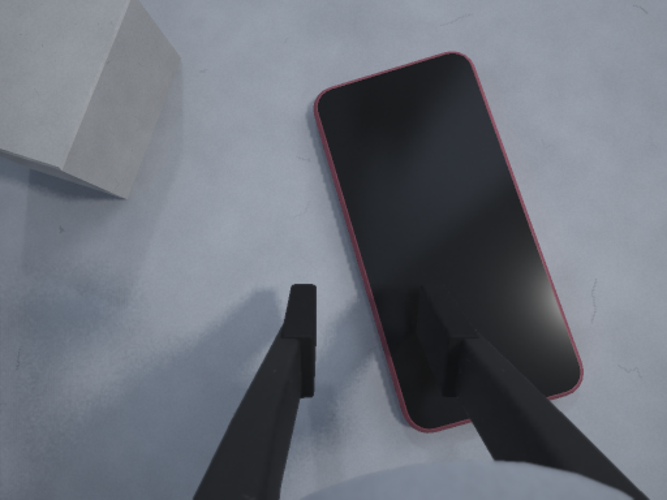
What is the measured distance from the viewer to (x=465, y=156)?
0.544ft

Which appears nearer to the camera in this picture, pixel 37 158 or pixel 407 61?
pixel 37 158

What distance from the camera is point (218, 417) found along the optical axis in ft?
0.549

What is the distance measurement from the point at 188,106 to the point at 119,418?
0.136 m

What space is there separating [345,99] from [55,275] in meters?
0.146

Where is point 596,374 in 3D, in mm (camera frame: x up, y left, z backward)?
(-48, -101, -160)

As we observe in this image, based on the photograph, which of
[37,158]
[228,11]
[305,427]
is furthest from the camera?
[228,11]

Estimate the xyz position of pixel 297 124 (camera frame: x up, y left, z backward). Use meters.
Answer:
(0.055, 0.016, -0.181)

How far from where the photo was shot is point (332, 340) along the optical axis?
0.552 feet

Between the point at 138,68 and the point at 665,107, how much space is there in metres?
0.214

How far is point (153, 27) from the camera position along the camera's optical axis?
164 millimetres

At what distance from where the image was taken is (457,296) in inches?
6.26

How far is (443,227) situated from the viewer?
0.163 m

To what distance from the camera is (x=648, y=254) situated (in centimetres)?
16.4

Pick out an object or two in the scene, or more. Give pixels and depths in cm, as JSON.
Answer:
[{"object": "phone", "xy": [440, 227], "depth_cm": 16.3}, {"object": "box", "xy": [82, 87], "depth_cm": 14.4}]

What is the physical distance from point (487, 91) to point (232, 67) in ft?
0.369

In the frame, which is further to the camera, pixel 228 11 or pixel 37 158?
pixel 228 11

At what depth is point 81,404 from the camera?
0.172 metres
